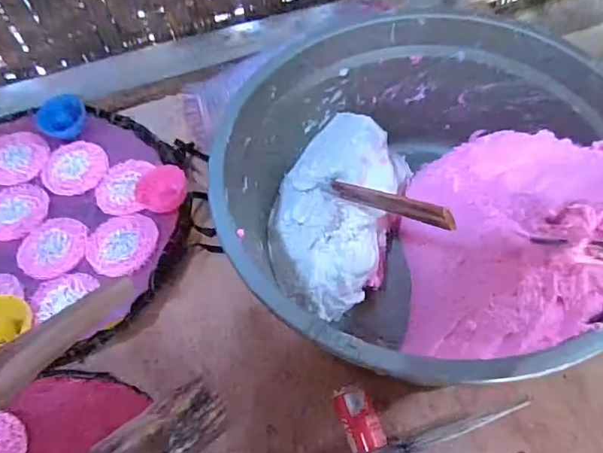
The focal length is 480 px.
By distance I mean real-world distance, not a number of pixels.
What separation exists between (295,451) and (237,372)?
4.27 inches

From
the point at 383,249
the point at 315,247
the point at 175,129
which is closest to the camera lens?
the point at 315,247

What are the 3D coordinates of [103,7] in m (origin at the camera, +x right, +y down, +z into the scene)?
(-0.311, -0.338, 0.862)

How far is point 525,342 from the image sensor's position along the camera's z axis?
1.197ft

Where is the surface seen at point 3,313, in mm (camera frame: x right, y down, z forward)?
(-311, 95, 528)

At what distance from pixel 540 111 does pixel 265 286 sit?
39.2 centimetres

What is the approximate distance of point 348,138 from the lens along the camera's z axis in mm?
561

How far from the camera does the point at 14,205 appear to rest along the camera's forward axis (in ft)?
2.118

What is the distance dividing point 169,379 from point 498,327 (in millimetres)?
349

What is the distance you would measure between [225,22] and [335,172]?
1.619 feet

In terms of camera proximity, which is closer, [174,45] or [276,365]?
[276,365]

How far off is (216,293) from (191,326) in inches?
1.90

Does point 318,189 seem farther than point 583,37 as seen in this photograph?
No

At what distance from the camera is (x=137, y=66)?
0.904 metres

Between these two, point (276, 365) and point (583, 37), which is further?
point (583, 37)

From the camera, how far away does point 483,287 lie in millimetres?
419

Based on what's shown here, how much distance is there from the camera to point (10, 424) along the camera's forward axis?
0.501 metres

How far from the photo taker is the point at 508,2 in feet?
3.507

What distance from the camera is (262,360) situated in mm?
528

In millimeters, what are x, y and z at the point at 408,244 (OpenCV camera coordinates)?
(132, 25, 583)

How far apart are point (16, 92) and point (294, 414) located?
73.6 cm

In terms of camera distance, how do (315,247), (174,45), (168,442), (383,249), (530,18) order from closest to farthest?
(168,442) < (315,247) < (383,249) < (174,45) < (530,18)

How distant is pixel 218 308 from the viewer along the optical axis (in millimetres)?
568
